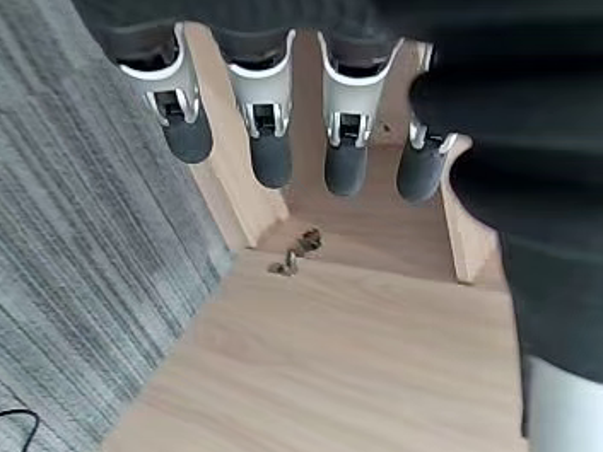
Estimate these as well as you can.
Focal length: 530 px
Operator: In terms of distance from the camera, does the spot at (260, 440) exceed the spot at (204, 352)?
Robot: No
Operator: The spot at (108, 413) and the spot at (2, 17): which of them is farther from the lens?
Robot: The spot at (108, 413)
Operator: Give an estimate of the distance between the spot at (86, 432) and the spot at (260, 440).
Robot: Approximately 12.1 inches
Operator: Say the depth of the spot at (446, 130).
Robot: Approximately 2.7 inches
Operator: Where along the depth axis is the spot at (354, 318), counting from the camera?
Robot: Approximately 26.6 inches
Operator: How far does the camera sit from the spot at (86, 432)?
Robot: Approximately 29.5 inches
